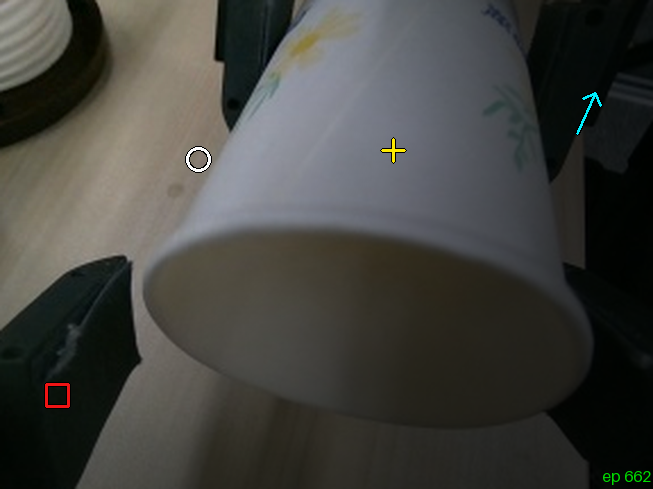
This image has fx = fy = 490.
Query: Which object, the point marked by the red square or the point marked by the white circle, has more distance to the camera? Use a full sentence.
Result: Between the point marked by the red square and the point marked by the white circle, the one lying at greater depth is the point marked by the white circle.
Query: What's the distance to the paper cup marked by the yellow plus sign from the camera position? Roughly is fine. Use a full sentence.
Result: Along the camera's viewing axis, the paper cup marked by the yellow plus sign is 0.06 m out.
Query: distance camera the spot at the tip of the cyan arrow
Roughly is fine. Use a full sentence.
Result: The photo places the spot at the tip of the cyan arrow at a depth of 0.10 m.
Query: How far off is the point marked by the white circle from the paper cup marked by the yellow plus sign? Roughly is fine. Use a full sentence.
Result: Between the paper cup marked by the yellow plus sign and the point marked by the white circle, the distance is 0.14 m.
